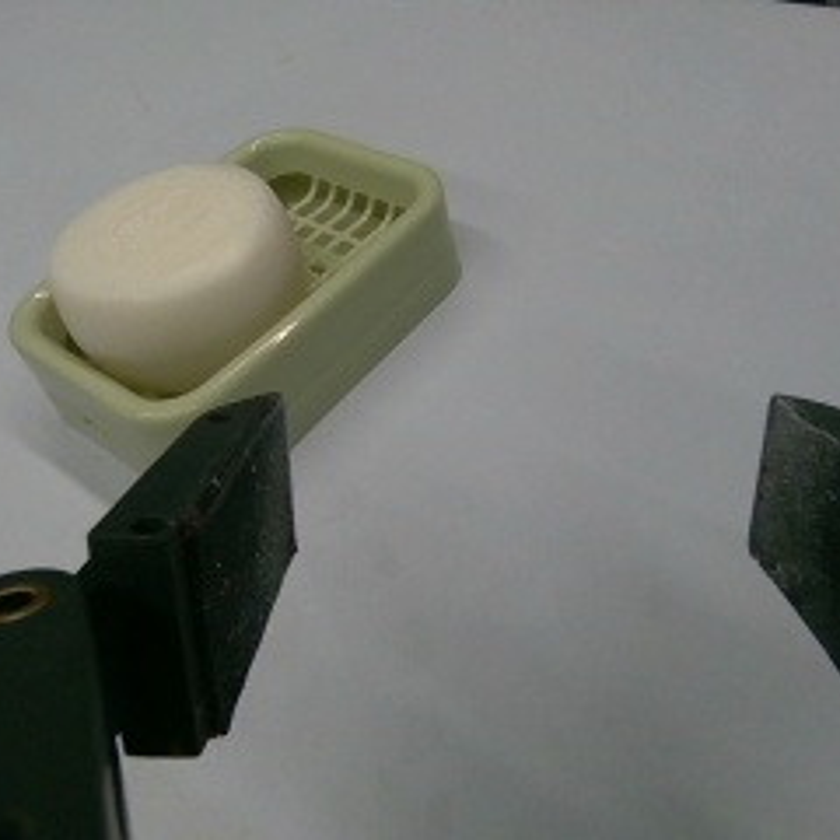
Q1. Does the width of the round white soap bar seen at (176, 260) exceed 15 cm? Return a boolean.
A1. false

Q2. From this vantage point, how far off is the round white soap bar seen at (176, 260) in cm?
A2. Looks like 19.3 cm.

